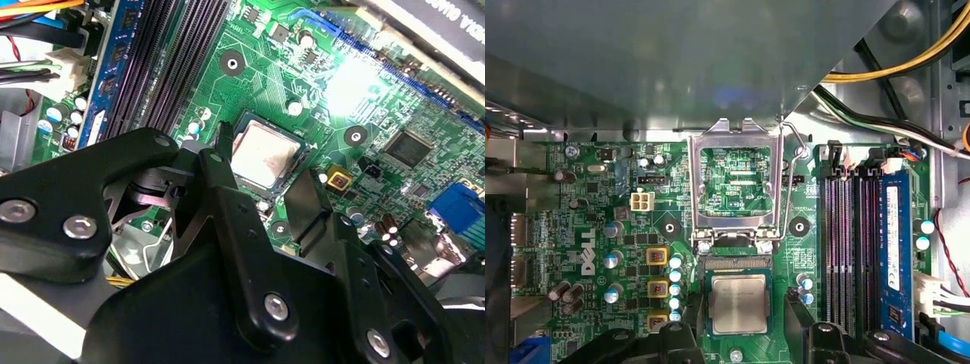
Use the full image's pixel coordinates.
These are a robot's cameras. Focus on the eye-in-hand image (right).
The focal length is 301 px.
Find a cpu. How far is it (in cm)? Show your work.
Pixel: (740, 303)
Edges: (736, 276), (738, 334)
Size in pixels = √((738 - 736)² + (334 - 276)²) = 58 px
Real size ≈ 3.3 cm
Depth = focal length · real size / size in pixels = 301 · 3.3 / 58 = 17.1 cm
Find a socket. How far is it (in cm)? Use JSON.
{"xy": [740, 265], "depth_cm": 17.1}
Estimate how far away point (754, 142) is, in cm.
15.4
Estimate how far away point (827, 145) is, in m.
0.171
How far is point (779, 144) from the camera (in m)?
0.152
